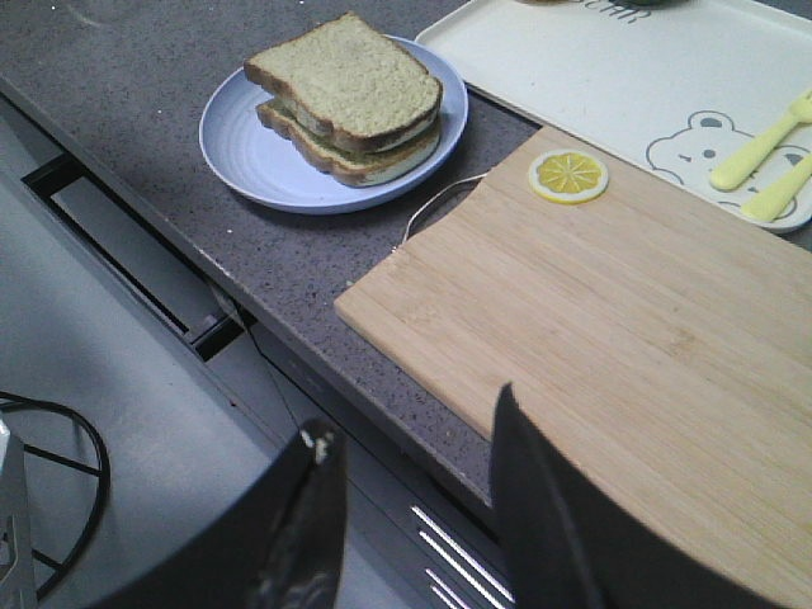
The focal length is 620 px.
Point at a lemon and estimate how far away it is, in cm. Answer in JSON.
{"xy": [567, 176], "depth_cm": 46.5}
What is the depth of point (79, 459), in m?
1.263
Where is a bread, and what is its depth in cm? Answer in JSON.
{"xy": [345, 79], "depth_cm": 49.8}
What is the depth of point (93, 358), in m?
1.407
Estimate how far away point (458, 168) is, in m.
0.511
